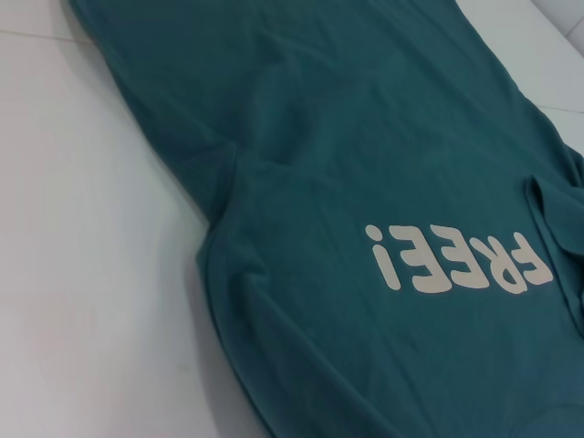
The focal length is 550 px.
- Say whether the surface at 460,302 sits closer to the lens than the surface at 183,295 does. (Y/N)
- N
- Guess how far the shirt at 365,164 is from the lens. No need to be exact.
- 41 cm
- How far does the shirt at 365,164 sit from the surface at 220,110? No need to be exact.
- 12 cm
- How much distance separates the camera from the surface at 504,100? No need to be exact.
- 60 cm
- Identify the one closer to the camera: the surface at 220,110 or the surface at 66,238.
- the surface at 66,238
